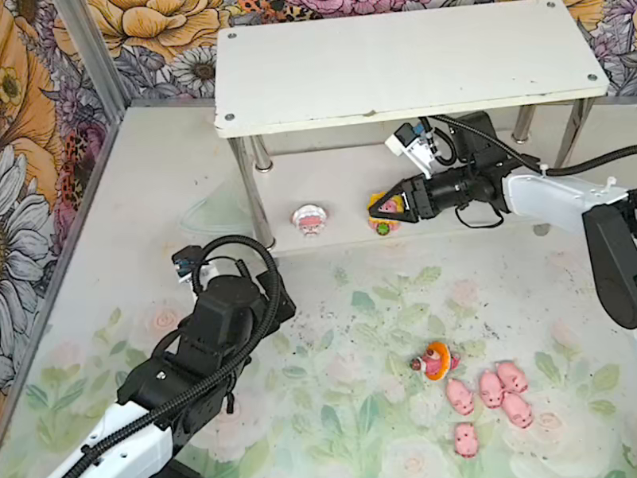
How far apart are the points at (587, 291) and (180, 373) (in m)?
0.644
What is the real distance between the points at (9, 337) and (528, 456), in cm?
77.4
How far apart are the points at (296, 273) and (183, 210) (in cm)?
24.3
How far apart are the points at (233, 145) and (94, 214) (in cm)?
45.8
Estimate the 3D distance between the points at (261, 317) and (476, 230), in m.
0.384
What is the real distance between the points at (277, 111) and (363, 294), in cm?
36.6
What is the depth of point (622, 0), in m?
1.093
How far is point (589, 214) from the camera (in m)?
0.614
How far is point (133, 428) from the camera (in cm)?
53.8
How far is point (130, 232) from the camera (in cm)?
102.6
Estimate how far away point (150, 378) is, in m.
0.586
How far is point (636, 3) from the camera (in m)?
1.102
